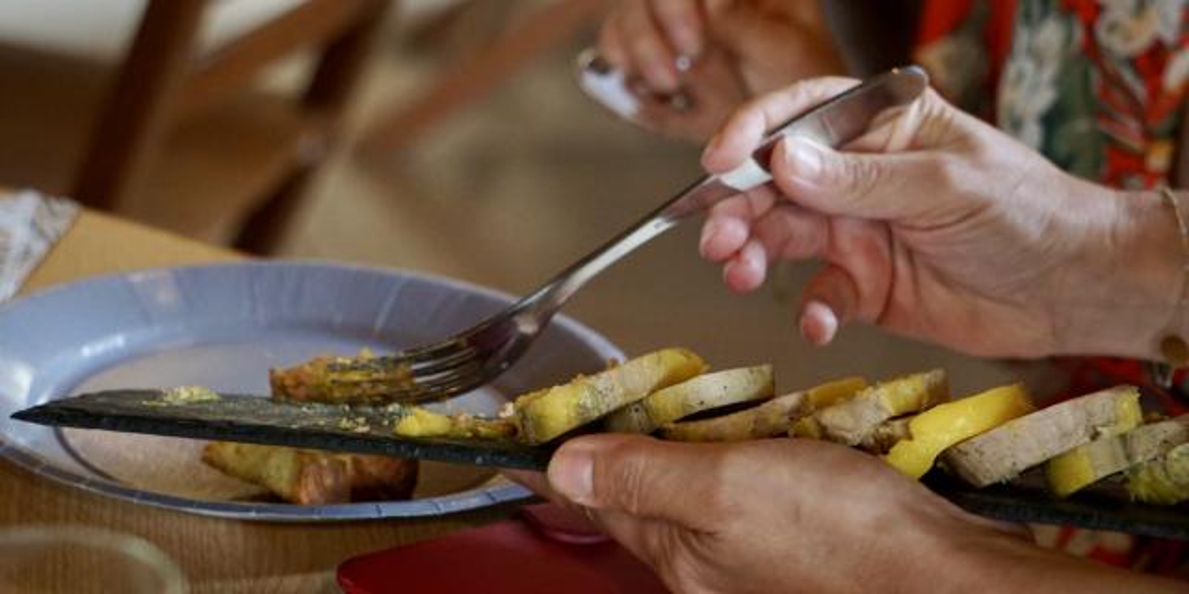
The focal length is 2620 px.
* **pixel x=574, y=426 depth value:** 68.7 cm
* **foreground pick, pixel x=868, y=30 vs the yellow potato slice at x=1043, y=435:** The yellow potato slice at x=1043, y=435
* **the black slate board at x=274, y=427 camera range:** 67.7 cm
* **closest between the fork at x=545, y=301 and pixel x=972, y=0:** The fork at x=545, y=301
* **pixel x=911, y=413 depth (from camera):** 68.9 cm
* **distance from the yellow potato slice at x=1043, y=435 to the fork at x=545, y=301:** 21.4 cm
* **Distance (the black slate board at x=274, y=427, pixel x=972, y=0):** 46.8 cm
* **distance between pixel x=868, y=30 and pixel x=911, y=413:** 39.5 cm
